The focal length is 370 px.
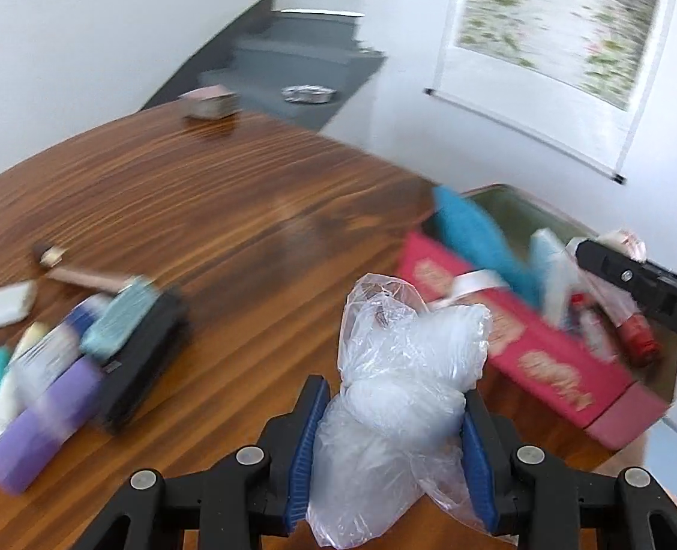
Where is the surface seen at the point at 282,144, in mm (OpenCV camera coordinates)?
(-90, -200, 540)

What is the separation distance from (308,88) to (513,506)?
154.9cm

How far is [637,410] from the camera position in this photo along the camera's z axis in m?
0.173

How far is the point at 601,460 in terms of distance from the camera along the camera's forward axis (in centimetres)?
18.9

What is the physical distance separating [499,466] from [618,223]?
1.263 metres

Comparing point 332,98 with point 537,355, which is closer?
point 537,355

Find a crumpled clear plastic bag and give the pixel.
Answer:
[401,388]

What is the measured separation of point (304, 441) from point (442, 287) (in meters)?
0.208

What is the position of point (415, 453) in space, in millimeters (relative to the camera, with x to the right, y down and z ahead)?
(20, 50, 92)

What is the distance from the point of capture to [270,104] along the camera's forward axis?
1.388 meters

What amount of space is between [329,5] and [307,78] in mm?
523

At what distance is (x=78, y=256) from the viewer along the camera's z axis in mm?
314

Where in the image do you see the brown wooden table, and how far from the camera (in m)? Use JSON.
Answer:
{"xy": [249, 226], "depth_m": 0.367}

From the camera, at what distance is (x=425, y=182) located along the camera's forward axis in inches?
18.97

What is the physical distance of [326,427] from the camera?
97mm

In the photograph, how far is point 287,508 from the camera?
0.065m

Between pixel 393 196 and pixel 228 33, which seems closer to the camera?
pixel 393 196

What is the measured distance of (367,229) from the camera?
0.379m

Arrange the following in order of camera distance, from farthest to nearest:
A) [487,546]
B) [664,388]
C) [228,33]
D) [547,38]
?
[228,33], [547,38], [664,388], [487,546]
